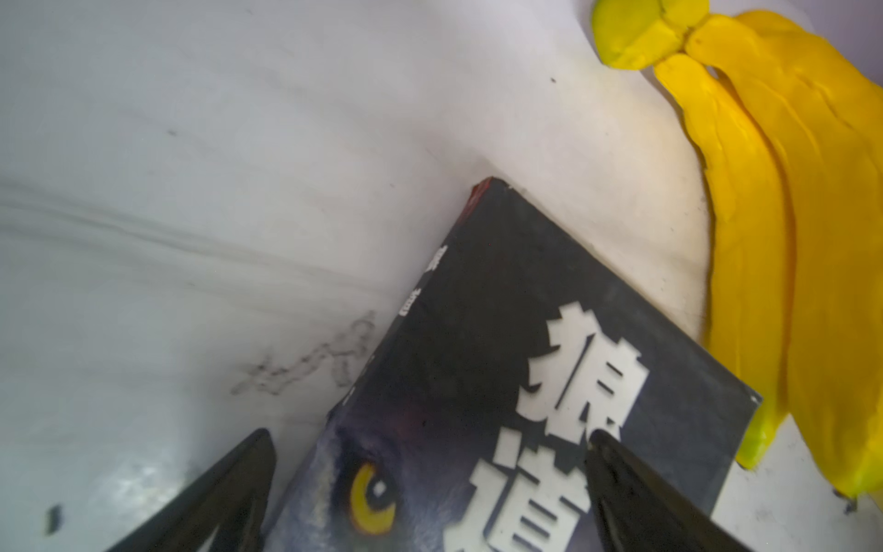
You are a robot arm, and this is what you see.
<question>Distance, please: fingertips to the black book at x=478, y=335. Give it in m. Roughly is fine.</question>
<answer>0.03 metres.</answer>
